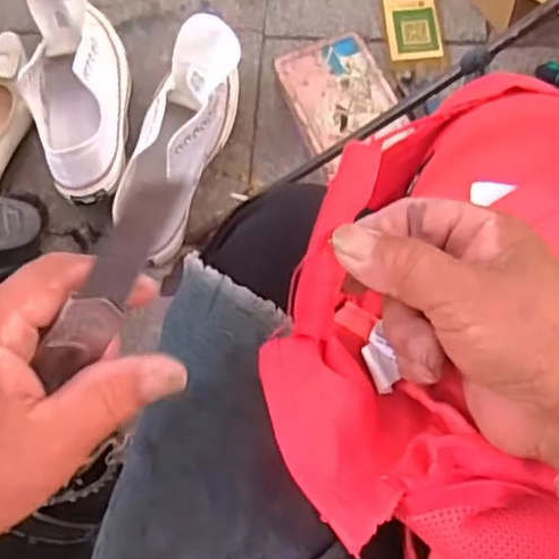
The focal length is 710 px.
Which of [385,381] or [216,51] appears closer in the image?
[385,381]

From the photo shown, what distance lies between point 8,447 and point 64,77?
67.5 cm

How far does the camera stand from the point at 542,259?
0.808 ft

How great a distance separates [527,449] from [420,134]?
0.882 feet

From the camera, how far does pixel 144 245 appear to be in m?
0.235

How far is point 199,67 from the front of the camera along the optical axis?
0.794m

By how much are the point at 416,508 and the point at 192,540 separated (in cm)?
9.8

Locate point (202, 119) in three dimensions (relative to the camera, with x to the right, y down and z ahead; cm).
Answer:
(-8.4, -17.6, 78.0)

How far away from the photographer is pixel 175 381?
0.260 metres

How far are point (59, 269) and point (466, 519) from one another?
0.174 m

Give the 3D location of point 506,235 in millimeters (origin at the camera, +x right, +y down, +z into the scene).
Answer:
(84, -16, 258)

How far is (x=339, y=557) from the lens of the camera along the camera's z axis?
30.9cm

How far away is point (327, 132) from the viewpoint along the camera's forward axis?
0.800m

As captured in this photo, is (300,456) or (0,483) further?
(300,456)

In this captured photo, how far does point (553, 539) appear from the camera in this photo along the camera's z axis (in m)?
0.265

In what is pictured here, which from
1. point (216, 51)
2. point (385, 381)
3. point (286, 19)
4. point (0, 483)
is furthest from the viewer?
point (286, 19)

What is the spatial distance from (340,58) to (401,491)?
0.658m

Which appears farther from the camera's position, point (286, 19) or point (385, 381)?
point (286, 19)

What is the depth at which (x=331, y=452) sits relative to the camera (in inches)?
10.70

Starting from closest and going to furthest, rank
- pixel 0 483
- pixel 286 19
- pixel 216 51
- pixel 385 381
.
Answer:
pixel 0 483, pixel 385 381, pixel 216 51, pixel 286 19

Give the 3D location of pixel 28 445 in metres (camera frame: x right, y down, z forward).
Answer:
(-0.084, 0.056, 0.241)

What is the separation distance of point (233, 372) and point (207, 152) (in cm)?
51.1

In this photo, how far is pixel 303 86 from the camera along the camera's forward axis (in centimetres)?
82.1
